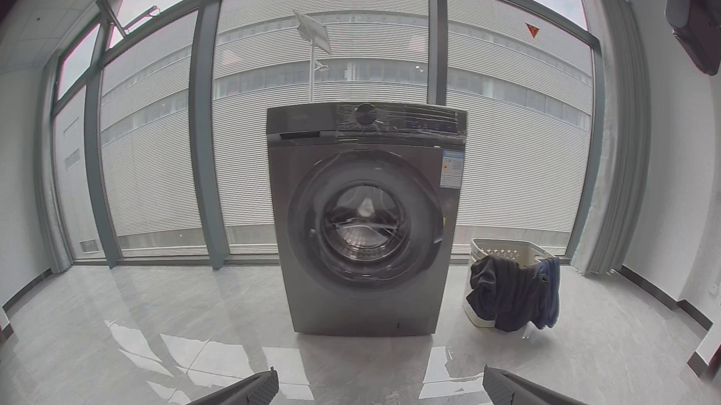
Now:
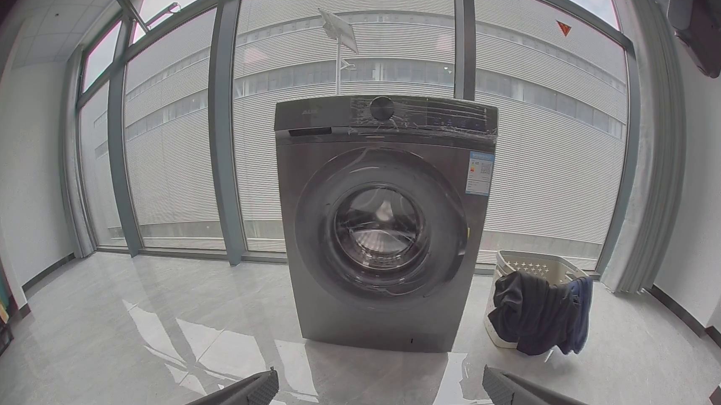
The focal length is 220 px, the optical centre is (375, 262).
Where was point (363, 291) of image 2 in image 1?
[351, 281]
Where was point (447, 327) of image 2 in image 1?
[430, 311]
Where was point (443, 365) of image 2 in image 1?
[428, 346]
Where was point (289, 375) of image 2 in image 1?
[285, 368]
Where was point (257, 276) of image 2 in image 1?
[242, 278]
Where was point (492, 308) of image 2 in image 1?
[470, 290]
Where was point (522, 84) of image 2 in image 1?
[493, 81]
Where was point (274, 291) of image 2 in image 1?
[261, 291]
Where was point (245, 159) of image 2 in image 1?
[224, 163]
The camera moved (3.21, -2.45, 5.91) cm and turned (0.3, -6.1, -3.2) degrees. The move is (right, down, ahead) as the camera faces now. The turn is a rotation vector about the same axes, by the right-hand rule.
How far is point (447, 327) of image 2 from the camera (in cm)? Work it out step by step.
In image 1: (430, 311)
Lens distortion: small
With the camera's turn undone = (430, 311) rotated by (-0.3, 6.1, 3.2) degrees = (453, 318)
Shift in y = 318 - 327 = -9 px, too small to triangulate
Depth ≈ 72.6 cm
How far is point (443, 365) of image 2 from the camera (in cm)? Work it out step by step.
In image 1: (428, 346)
Lens distortion: too large to triangulate
Depth ≈ 74.5 cm
